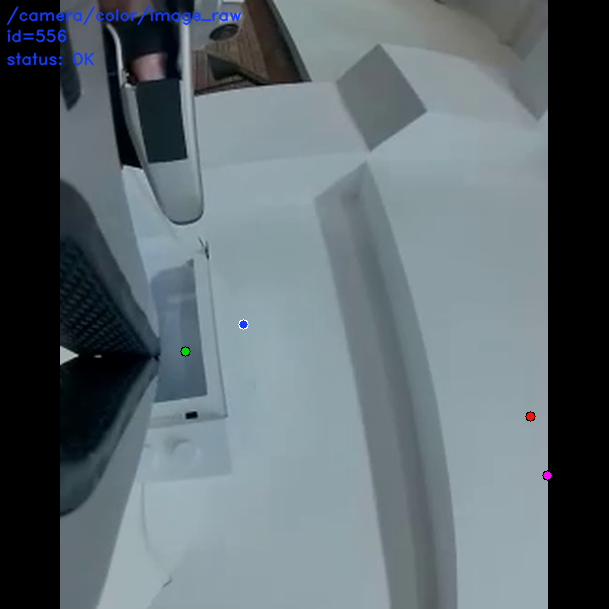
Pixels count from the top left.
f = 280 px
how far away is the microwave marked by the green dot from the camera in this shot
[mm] 541 millimetres.
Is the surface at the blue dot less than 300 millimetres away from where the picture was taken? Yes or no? No.
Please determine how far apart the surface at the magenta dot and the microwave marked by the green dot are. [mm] I get 1000 millimetres.
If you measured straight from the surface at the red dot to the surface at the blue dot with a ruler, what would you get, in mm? About 851 millimetres.
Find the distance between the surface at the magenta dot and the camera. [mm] Roughly 546 millimetres.
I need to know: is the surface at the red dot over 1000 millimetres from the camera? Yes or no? No.
